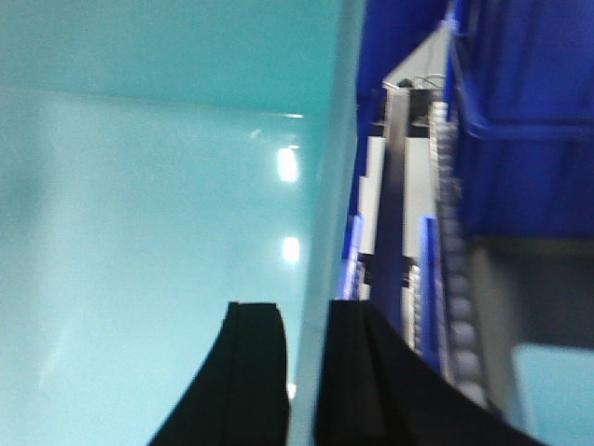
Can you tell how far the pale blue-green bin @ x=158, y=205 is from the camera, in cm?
That's 22.5 centimetres.
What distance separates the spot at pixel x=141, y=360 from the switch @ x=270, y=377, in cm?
This photo doesn't show any switch.
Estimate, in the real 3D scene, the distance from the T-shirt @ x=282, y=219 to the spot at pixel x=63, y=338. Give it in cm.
I can't find the T-shirt in this picture.
